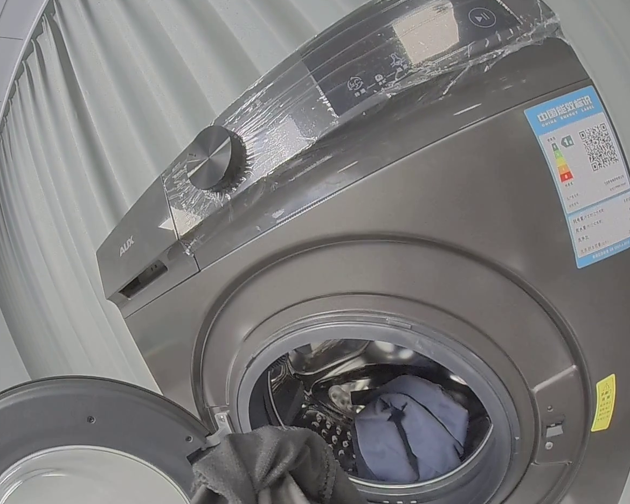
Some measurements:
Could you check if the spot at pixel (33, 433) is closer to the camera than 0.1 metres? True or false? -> false
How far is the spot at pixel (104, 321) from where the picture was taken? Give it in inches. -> 45.4 inches
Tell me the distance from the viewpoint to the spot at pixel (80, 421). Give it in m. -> 0.206 metres
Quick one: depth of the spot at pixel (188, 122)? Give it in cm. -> 83.8 centimetres
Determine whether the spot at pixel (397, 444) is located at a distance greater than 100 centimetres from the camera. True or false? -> false
